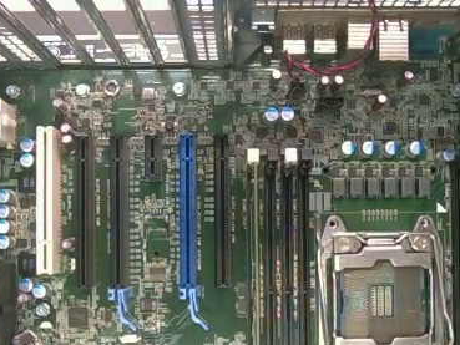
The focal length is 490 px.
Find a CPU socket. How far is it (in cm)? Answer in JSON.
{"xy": [382, 303], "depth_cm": 29.8}
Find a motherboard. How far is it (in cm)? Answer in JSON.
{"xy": [221, 232], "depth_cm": 29.8}
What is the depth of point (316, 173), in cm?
30.1
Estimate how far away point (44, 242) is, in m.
0.28
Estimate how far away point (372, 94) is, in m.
0.30
